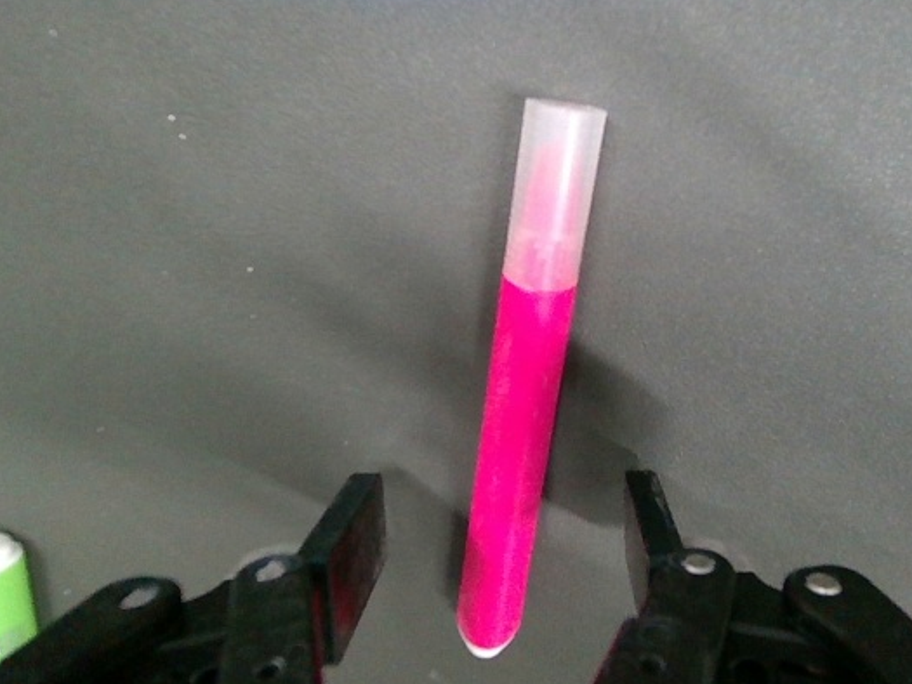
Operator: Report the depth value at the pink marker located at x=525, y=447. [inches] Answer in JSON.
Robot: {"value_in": 5.7}
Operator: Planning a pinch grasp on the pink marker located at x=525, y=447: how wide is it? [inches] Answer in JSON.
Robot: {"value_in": 0.6}
